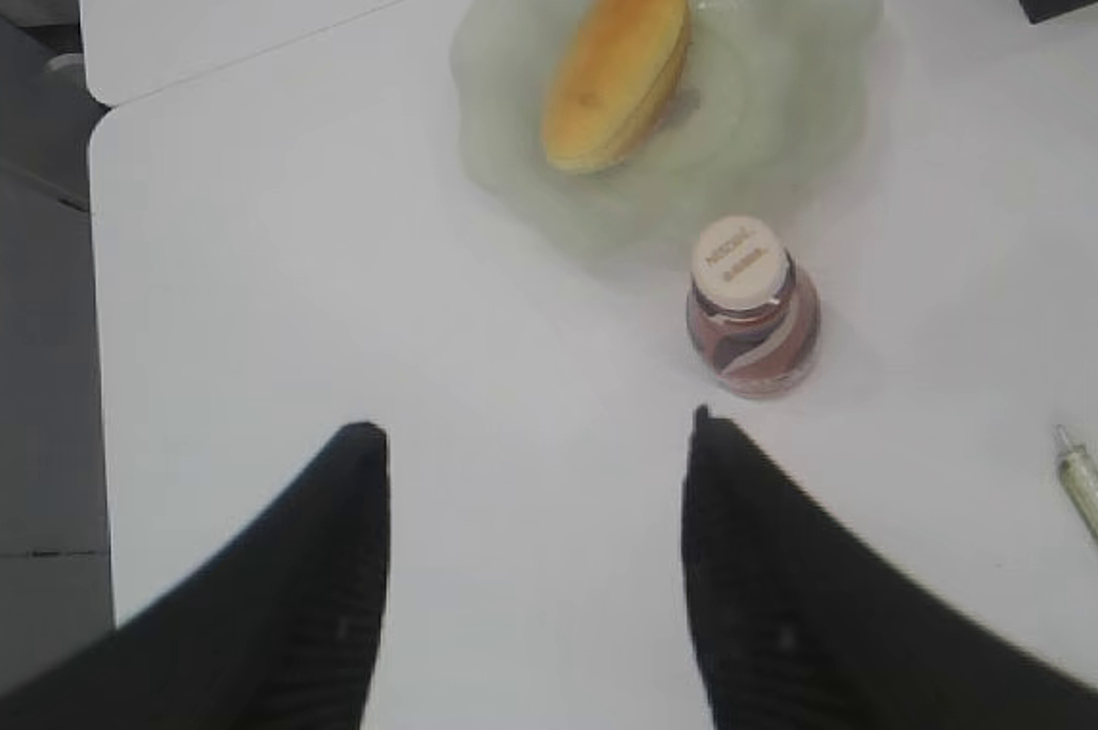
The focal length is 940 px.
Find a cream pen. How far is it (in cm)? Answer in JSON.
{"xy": [1083, 482], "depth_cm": 41.2}
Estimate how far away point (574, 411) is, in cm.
49.4
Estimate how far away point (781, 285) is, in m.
0.332
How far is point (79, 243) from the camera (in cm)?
119.9
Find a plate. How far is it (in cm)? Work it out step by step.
Pixel: (766, 109)
Edge pixels: (457, 91), (874, 24)
Span in pixels = √((874 − 457)² + (91 − 24)²) = 422 px
Real span ≈ 21.2 cm
Distance from the camera = focal length × real span / span in pixels = 940 × 21.2 / 422 = 47.2 cm
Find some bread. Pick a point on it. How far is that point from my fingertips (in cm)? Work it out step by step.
Where the fingertips would meet: at (535, 487), depth ≈ 12.0 cm
Bread: at (620, 69), depth ≈ 47.1 cm
Ahead = object depth − fingertip depth = 47.1 − 12.0 = 35.1 cm
Right of the fingertips ≈ 4.9 cm
Down from the fingertips ≈ -11.7 cm
Total distance = √(ahead² + right² + down²) = √(35.1² + 4.9² + (-11.7)²) = 37.3 cm
